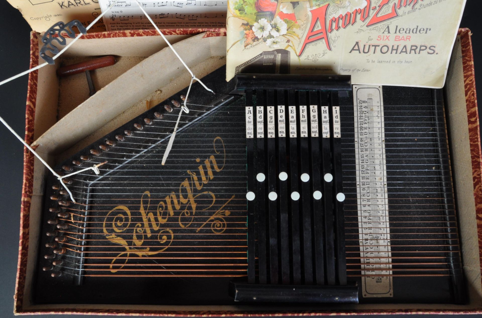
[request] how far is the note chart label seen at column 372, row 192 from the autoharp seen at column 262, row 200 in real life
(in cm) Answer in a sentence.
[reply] From the autoharp seen at column 262, row 200 to the note chart label seen at column 372, row 192 it is 14.0 cm.
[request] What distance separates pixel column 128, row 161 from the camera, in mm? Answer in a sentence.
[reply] Seen from the camera, pixel column 128, row 161 lies at a depth of 611 mm.
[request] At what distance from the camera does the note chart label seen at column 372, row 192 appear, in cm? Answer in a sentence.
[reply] The depth of the note chart label seen at column 372, row 192 is 60.8 cm.
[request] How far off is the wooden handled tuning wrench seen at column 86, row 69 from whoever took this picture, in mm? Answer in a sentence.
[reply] The wooden handled tuning wrench seen at column 86, row 69 is at a depth of 641 mm.
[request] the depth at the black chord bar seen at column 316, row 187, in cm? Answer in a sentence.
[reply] The black chord bar seen at column 316, row 187 appears at a camera distance of 57.2 cm.
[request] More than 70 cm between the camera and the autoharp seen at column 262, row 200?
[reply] No.
